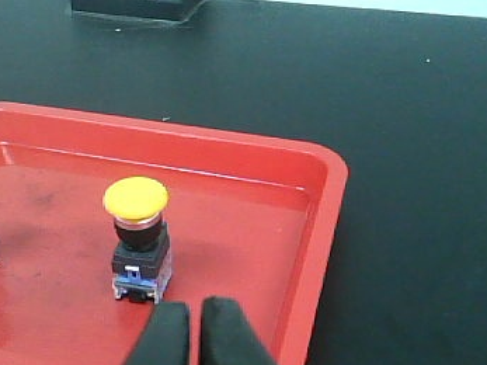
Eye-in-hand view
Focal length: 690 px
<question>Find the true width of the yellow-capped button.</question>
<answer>around 1.5 inches</answer>
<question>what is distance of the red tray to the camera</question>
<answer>around 20.7 inches</answer>
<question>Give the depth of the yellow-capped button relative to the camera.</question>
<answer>around 16.2 inches</answer>
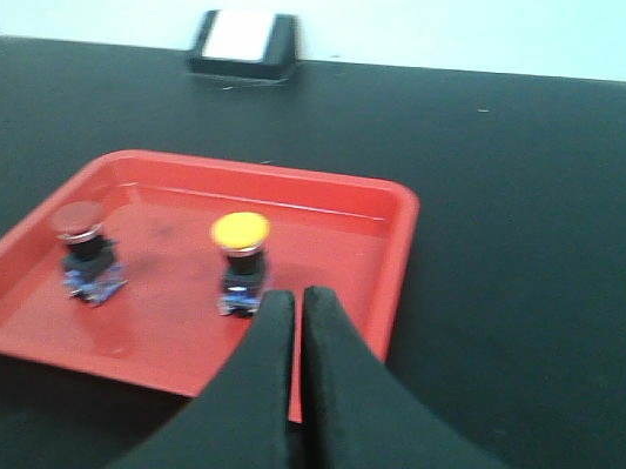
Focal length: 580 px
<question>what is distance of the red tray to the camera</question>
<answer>around 20.8 inches</answer>
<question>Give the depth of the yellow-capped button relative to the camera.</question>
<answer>around 16.4 inches</answer>
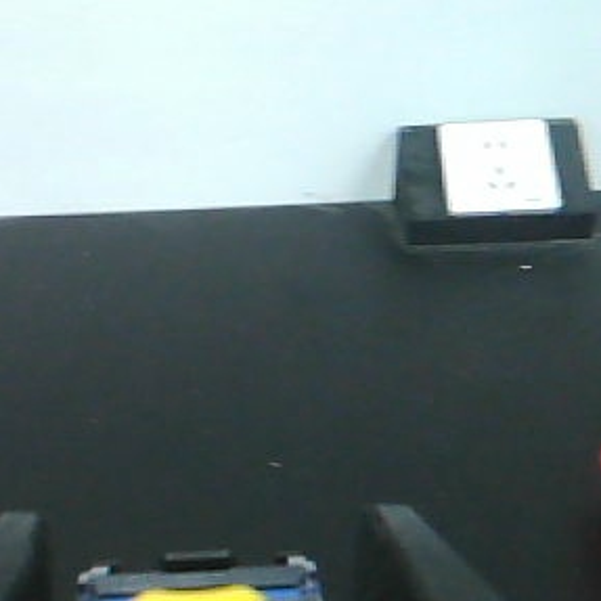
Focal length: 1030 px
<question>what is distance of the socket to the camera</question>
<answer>around 32.8 inches</answer>
